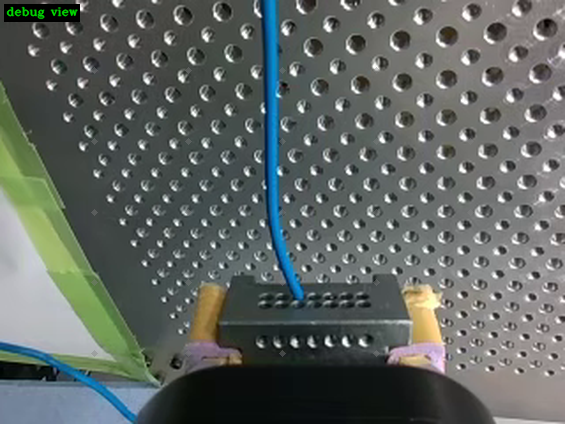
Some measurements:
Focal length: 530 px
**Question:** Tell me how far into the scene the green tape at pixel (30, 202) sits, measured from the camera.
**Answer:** 37.1 cm

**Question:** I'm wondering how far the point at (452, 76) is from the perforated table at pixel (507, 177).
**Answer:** 6.4 cm

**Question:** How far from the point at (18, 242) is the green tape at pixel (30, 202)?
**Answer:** 5.3 cm

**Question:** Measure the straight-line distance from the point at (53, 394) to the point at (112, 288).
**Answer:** 19.4 cm

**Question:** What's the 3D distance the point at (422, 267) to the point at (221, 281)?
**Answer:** 14.3 cm

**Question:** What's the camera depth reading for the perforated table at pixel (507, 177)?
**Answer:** 26.9 cm

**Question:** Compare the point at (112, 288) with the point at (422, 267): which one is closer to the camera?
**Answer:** The point at (422, 267)

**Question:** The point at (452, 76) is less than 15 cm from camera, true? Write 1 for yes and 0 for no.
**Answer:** 0

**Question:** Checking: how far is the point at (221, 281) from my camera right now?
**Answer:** 38.1 cm

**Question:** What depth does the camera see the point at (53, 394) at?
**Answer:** 53.6 cm

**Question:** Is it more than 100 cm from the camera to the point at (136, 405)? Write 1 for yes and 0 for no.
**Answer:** 0

